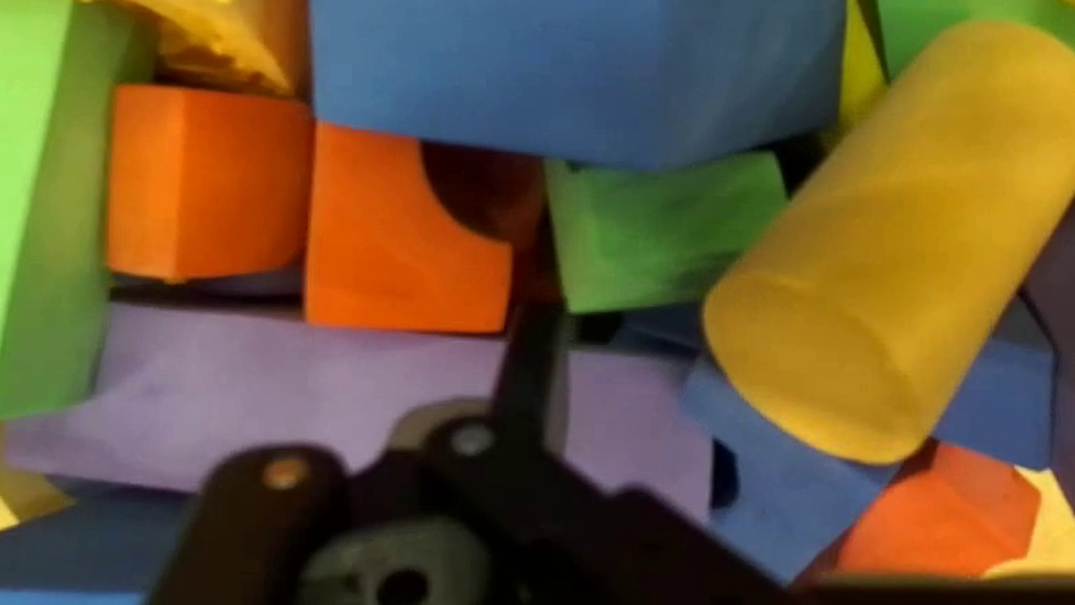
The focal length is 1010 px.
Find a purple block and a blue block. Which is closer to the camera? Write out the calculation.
Purple block: pixel (222, 379), depth ≈ 21.0 cm
Blue block: pixel (614, 37), depth ≈ 15.7 cm
Comparison: 15.7 < 21.0
Answer: blue block
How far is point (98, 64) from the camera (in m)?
0.19
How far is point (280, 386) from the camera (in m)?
0.21
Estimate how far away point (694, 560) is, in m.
0.09
